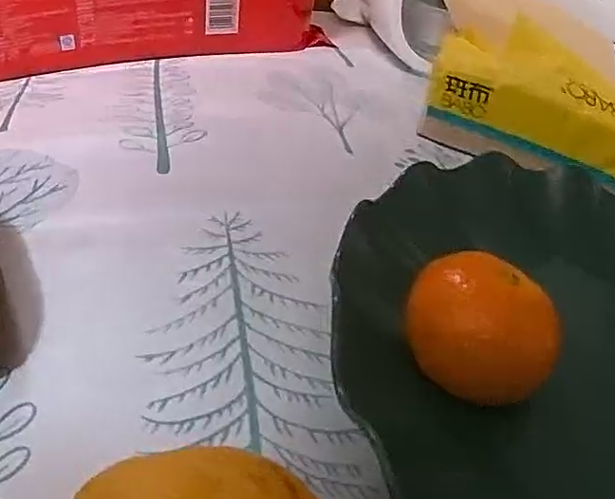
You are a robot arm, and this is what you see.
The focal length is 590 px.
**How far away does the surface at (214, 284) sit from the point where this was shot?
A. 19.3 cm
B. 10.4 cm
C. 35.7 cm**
A.

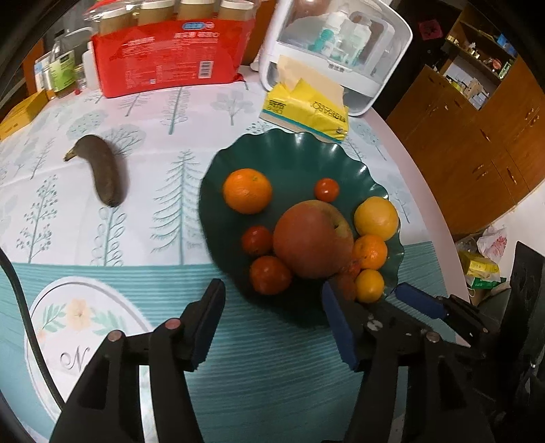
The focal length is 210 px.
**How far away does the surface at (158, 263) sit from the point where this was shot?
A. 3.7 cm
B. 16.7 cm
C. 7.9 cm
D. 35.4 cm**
B.

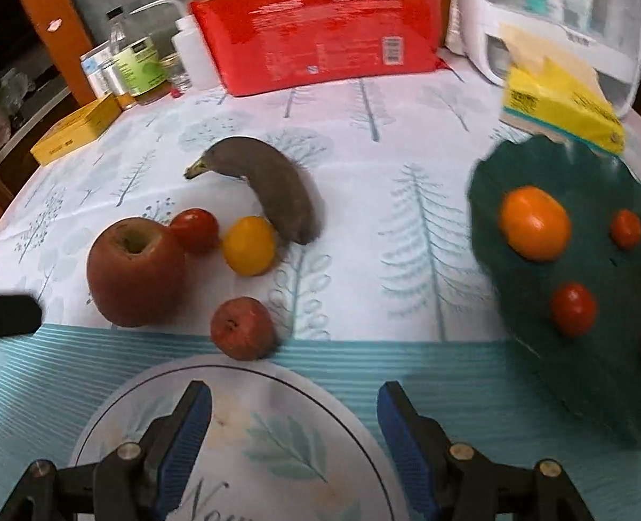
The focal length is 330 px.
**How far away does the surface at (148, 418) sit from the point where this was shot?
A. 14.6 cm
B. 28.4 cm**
A.

